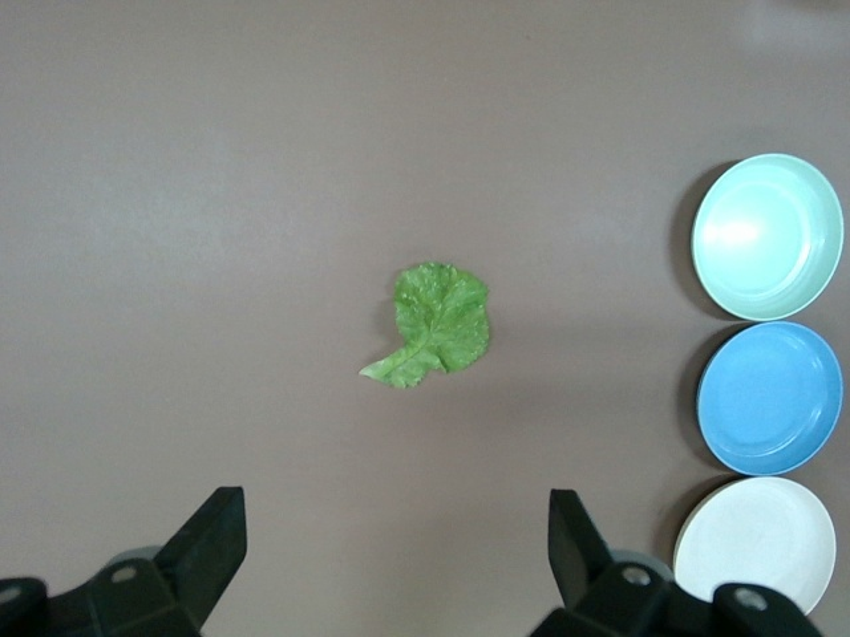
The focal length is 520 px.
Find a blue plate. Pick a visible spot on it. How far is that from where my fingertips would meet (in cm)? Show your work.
Where the fingertips would meet: pixel (396, 518), depth ~ 16.4 cm
Blue plate: pixel (772, 385), depth ~ 65.4 cm
Forward = object depth - fingertip depth = 65.4 - 16.4 = 49.0 cm
Right of the fingertips ~ 45.0 cm
Down from the fingertips ~ 1.6 cm
Total distance = sqrt(forward**2 + right**2 + down**2) = sqrt(49.0**2 + 45.0**2 + 1.6**2) = 66.5 cm
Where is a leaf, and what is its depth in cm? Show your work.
Location: (441, 312)
Opposite edges: (413, 385), (459, 271)
Size in the image = sqrt((459 - 413)**2 + (385 - 271)**2) = 123 px
Physical size ~ 14.0 cm
Depth = focal length * physical size / size in the image = 520 * 14.0 / 123 = 59.2 cm
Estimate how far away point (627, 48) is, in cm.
59.2
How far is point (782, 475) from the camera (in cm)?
68.0
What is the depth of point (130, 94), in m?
0.532
